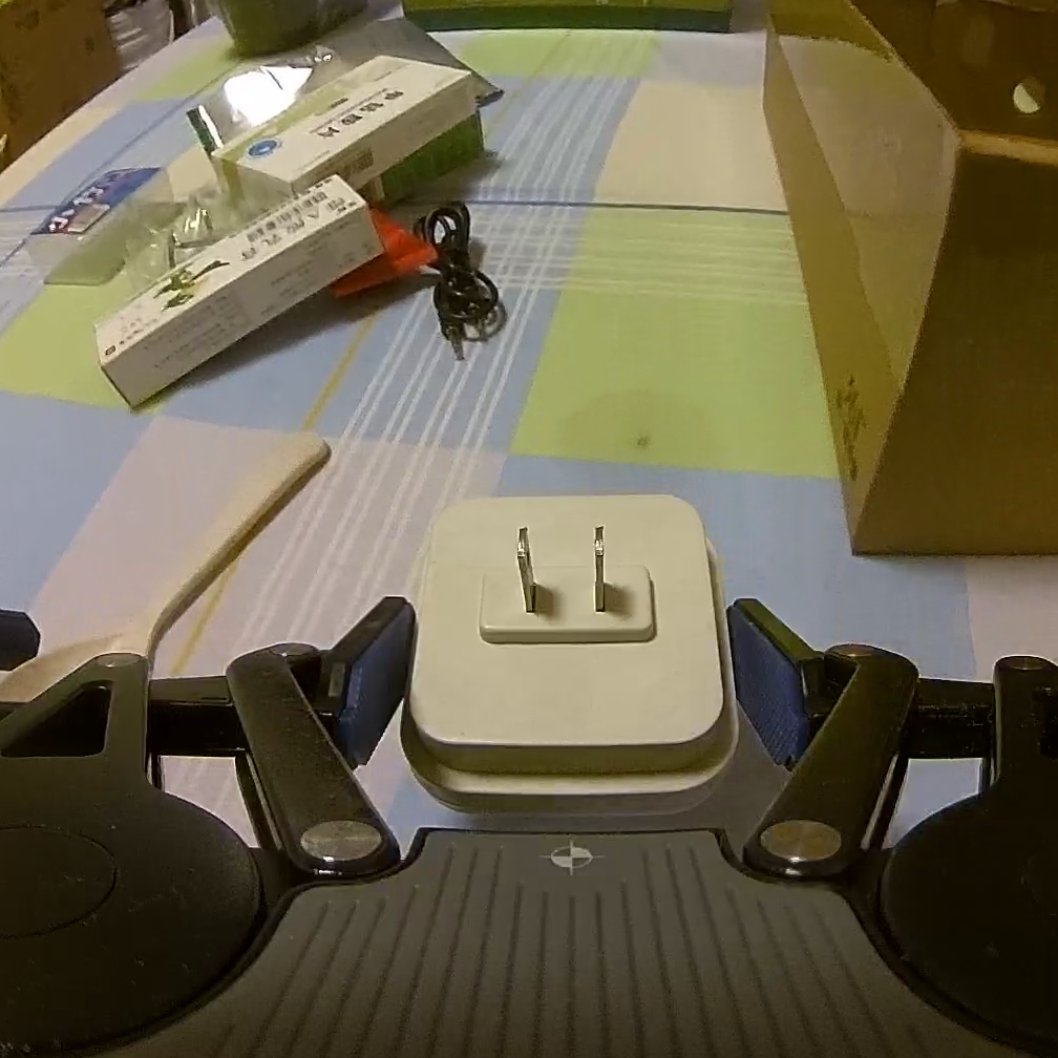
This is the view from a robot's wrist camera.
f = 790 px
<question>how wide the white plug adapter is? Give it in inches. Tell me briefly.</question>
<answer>1.9 inches</answer>
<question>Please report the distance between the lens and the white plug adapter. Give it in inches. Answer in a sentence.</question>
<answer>The depth is 4.5 inches.</answer>
